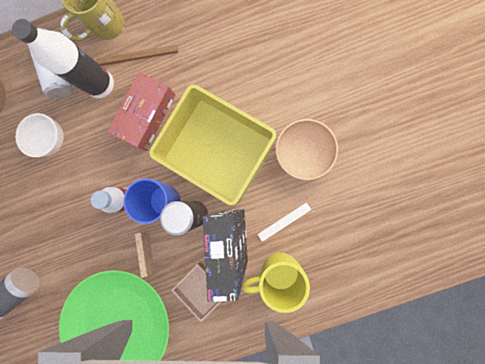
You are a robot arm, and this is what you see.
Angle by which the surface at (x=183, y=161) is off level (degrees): 0 deg
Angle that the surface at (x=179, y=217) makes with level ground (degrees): 0 deg
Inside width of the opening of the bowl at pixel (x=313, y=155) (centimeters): 10.8 cm
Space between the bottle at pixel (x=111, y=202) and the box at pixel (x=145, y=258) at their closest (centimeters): 4.9 cm
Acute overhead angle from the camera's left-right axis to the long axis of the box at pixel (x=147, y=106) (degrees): 63 deg
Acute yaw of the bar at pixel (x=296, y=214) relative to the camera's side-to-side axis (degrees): 33 deg
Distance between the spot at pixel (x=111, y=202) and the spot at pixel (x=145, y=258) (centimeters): 12.7 cm
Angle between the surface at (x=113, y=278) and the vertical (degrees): 60 deg
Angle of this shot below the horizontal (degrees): 85 deg
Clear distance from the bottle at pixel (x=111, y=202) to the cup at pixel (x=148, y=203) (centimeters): 1.7 cm
